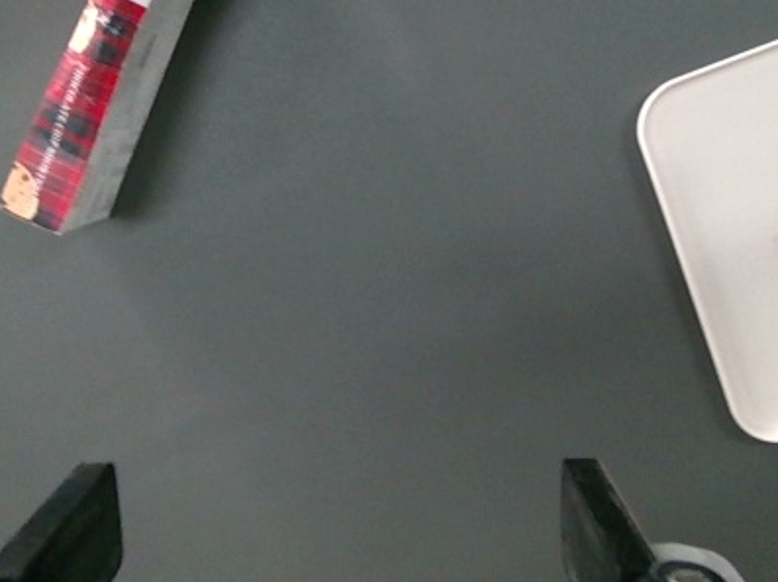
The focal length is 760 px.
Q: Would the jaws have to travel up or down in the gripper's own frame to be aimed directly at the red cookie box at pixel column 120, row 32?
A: up
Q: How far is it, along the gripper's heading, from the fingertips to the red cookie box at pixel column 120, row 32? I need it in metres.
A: about 0.288 m
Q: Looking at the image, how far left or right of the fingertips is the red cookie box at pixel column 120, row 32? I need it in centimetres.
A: 13.9 cm left
